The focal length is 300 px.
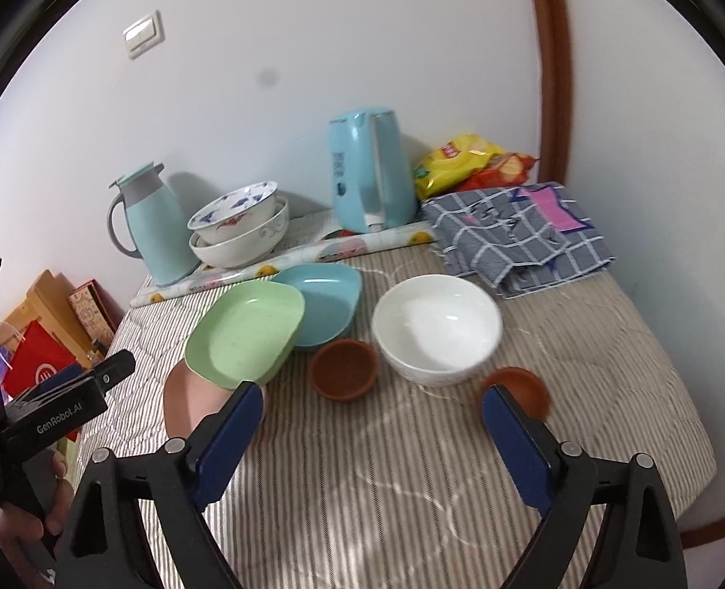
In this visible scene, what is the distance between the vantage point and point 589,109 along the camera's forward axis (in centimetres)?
36.7

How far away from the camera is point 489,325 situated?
26.5cm

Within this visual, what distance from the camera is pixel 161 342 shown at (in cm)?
40.0

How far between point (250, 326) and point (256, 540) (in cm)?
24.4

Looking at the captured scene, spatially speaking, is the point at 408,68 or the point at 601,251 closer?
the point at 601,251

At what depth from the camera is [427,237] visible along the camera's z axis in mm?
443

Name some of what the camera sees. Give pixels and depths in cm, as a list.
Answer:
- white bowl [434,328]: 31.1 cm
- brown bowls [345,369]: 30.5 cm
- green plate [247,340]: 32.7 cm
- checked cloth [519,237]: 37.8 cm

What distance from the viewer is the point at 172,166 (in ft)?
1.609

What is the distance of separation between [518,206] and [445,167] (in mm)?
154

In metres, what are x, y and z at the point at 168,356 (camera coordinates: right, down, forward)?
(-0.299, 0.092, 0.374)

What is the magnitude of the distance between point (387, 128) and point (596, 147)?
0.430 m

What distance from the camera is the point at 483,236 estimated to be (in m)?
0.352

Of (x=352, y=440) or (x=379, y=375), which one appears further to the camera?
(x=379, y=375)

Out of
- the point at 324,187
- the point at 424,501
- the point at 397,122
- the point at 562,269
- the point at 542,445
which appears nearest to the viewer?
the point at 542,445

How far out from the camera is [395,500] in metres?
0.208

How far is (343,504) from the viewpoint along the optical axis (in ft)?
0.693

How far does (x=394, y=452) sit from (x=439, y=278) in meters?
0.185

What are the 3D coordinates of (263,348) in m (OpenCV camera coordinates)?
(-0.109, 0.059, 0.309)
